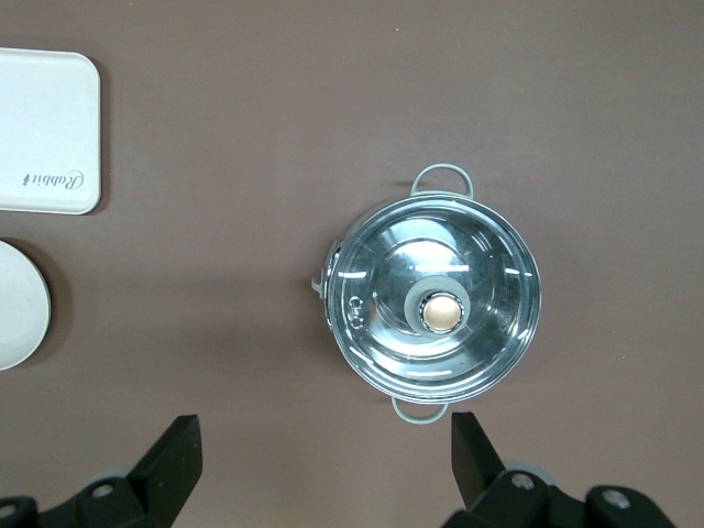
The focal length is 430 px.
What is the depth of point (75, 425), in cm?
64.3
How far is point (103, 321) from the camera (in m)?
0.624
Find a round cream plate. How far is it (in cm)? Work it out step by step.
Position in the image: (17, 307)
Edge pixels: (25, 255), (25, 359)
Span in pixels = 359 − 255 = 104 px
Actual span ≈ 15.2 cm
Depth = focal length × actual span / span in pixels = 430 × 15.2 / 104 = 62.8 cm
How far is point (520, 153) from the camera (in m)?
0.587
